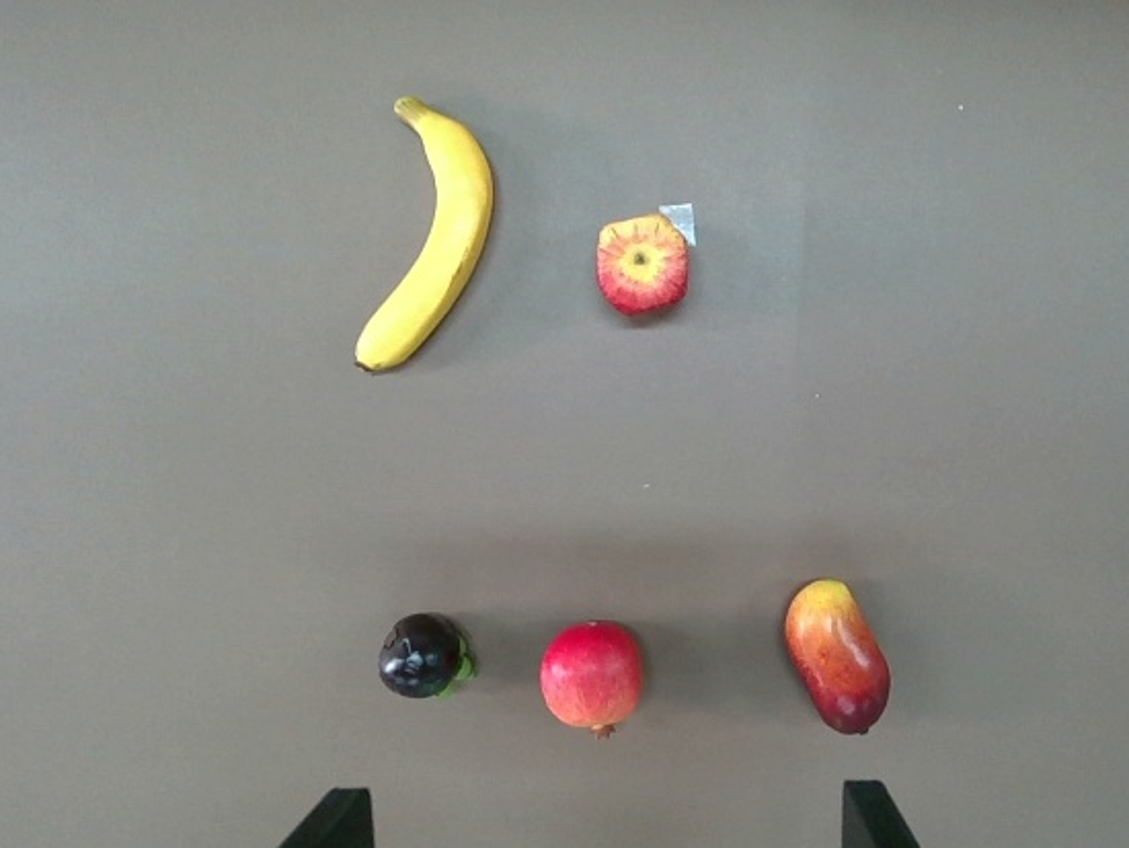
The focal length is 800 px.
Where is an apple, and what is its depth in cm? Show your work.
Position in the image: (641, 251)
Edges: (642, 216), (642, 313)
Apparent span = 313 − 216 = 97 px
Actual span ≈ 6.4 cm
Distance = focal length × actual span / apparent span = 800 × 6.4 / 97 = 52.8 cm
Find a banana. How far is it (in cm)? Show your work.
Position in the image: (440, 272)
Edges: (411, 354), (449, 119)
Apparent span = √((449 − 411)² + (354 − 119)²) = 238 px
Actual span ≈ 16.4 cm
Distance = focal length × actual span / apparent span = 800 × 16.4 / 238 = 55.1 cm
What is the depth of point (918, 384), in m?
0.592
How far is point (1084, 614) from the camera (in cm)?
62.4
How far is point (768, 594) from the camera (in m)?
0.626
